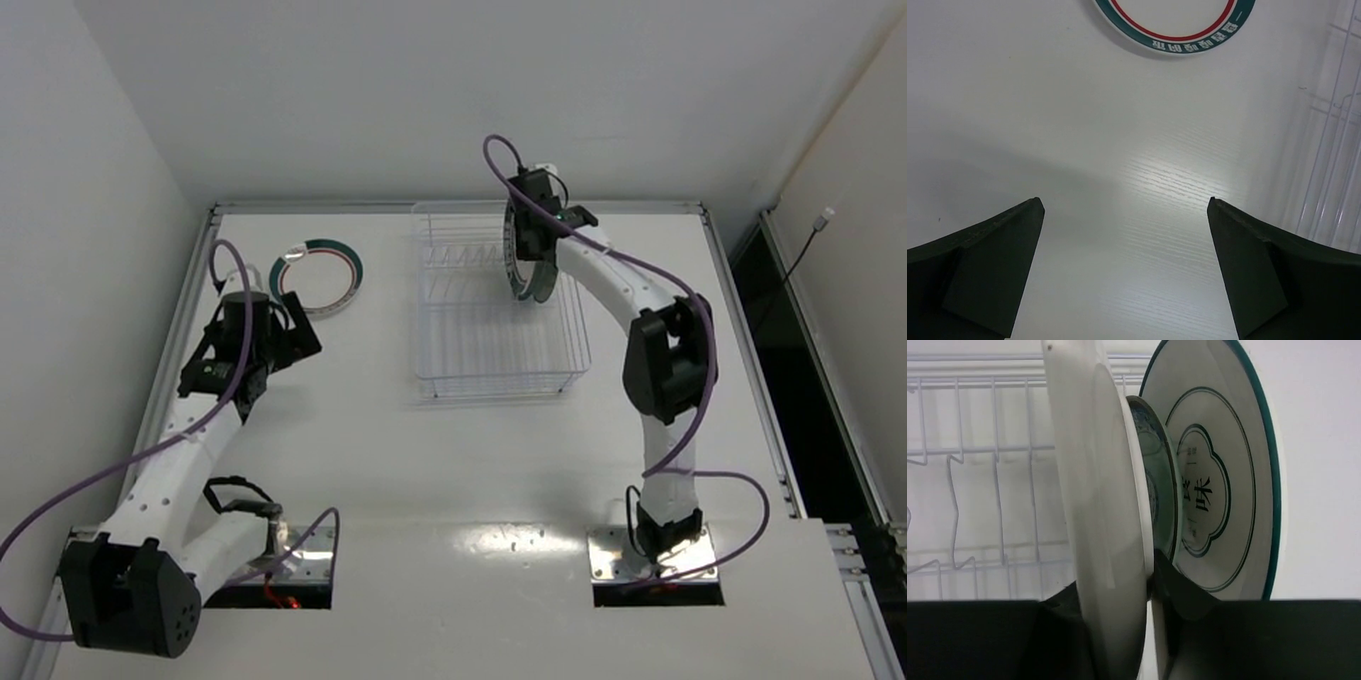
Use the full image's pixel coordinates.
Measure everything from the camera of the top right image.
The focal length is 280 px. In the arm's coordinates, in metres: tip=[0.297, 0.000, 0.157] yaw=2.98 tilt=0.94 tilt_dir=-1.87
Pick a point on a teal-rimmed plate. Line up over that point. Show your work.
Teal-rimmed plate: at (1169, 14)
Going straight down, the gripper lands at: (1103, 195)
Offset right in the picture ≈ 0.074 m
Offset up in the picture ≈ 0.201 m
Picture right, in the arm's axes = (cos(yaw), sin(yaw)) = (cos(2.98), sin(2.98)) = (-0.987, 0.161)
Picture up, in the arm's axes = (-sin(yaw), cos(yaw)) = (-0.161, -0.987)
Move = offset right × picture right + offset up × picture up = 0.074 × (-0.987, 0.161) + 0.201 × (-0.161, -0.987) = (-0.105, -0.186) m
Target = tip + move = (0.297, 0.000) + (-0.105, -0.186) = (0.192, -0.186) m
Distance to move = √((-0.105)² + (-0.186)²) = 0.214 m
Lined up already (within 0.02 m)? 0.214 ≥ 0.02, so no
